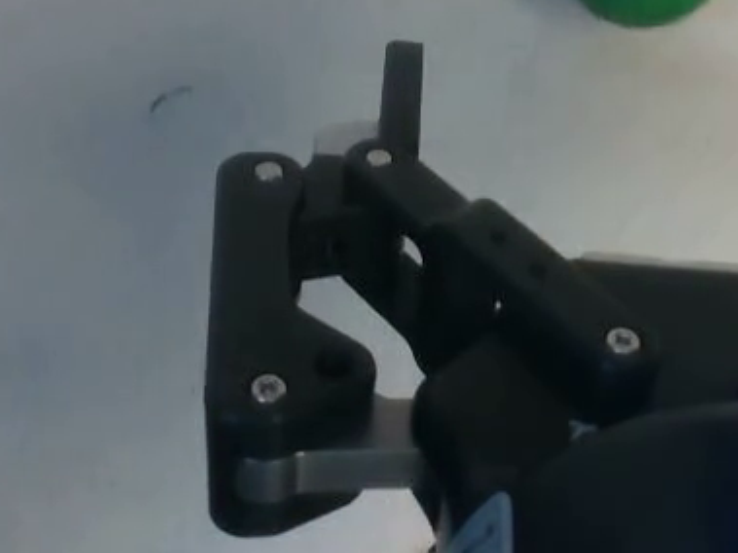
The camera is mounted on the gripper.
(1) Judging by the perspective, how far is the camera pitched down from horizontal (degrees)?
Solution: 48
